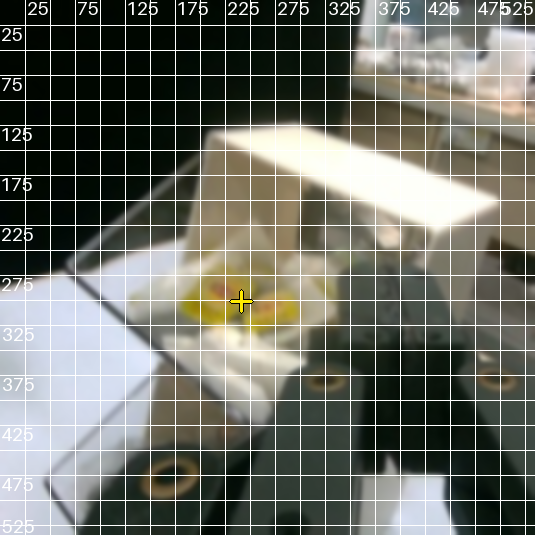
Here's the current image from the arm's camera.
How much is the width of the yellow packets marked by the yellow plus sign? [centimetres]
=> 3
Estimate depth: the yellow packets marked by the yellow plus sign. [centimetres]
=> 24
